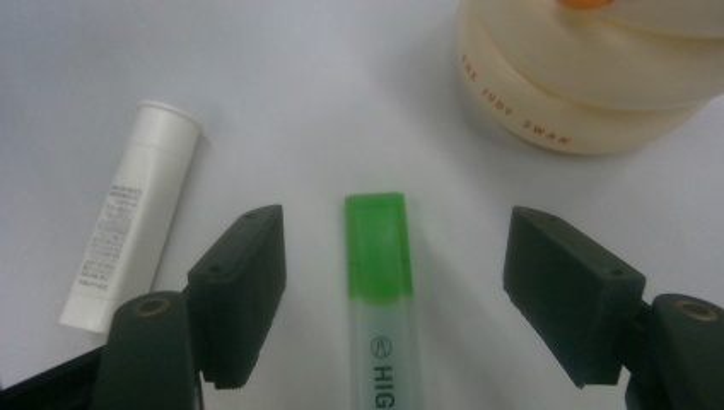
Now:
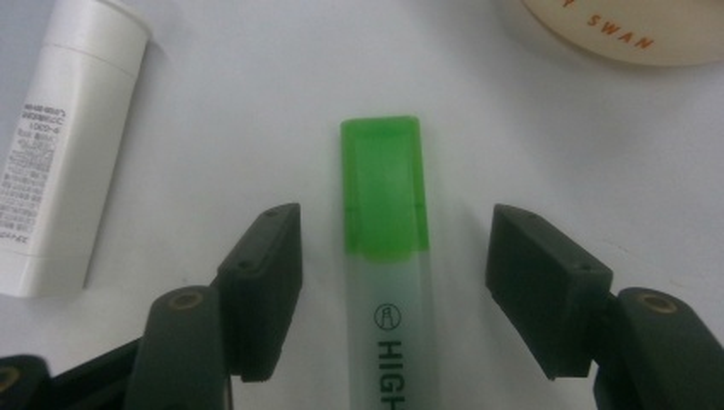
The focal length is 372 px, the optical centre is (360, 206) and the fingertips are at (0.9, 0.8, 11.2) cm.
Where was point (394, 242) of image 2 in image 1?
[385, 287]
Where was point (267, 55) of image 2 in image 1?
[289, 145]
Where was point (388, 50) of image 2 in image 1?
[381, 142]
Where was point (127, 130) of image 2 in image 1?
[178, 202]
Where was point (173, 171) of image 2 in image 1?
[213, 233]
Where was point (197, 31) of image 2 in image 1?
[236, 127]
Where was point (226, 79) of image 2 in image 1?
[257, 163]
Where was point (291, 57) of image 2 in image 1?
[307, 146]
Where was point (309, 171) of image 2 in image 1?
[320, 234]
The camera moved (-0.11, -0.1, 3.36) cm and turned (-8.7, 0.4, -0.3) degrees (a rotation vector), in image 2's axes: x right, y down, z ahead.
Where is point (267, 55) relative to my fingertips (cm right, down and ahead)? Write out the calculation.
In image 1: (289, 145)
Lens distortion: small
Corrected for the turn = (289, 145) rotated by (8.7, -0.4, 0.3) degrees = (284, 85)
Shift in y = 85 − 55 = 30 px
Pixels from centre = 85 − 206 = -121 px
Depth = (focal length × move down − pixels from centre × move ahead) ÷ shift = (372 × (-0.1) − (-121) × 3.36) ÷ 30 = (-37.2 − (-406.56)) ÷ 30 = 369.36 ÷ 30 = 12.3 cm
Right of the camera = (x − centre x) × depth ÷ focal length = (267 − 360) × 12.3 ÷ 372 = -3.1 cm
Down from the camera = (y − centre y) × depth ÷ focal length = (55 − 206) × 12.3 ÷ 372 = -5.0 cm
Offset = (right, down, depth) − fingertips = (-3.1, -5.0, 12.3) − (0.9, 0.8, 11.2) = (-4.0, -5.8, 1.1) cm
Would the fingertips close on that exact spot? no
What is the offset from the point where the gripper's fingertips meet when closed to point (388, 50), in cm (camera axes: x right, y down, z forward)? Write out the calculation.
In image 1: (381, 142)
Lens distortion: small
Corrected for the turn = (381, 142) rotated by (8.7, -0.4, 0.3) degrees = (380, 82)
Shift in y = 82 − 50 = 32 px
Pixels from centre = 82 − 206 = -124 px
Depth = (focal length × move down − pixels from centre × move ahead) ÷ shift = (372 × (-0.1) − (-124) × 3.36) ÷ 32 = (-37.2 − (-416.64)) ÷ 32 = 379.44 ÷ 32 = 11.9 cm
Right of the camera = (x − centre x) × depth ÷ focal length = (388 − 360) × 11.9 ÷ 372 = 0.9 cm
Down from the camera = (y − centre y) × depth ÷ focal length = (50 − 206) × 11.9 ÷ 372 = -5.0 cm
Offset = (right, down, depth) − fingertips = (0.9, -5.0, 11.9) − (0.9, 0.8, 11.2) = (0.0, -5.8, 0.7) cm
Would the fingertips close on that exact spot? no
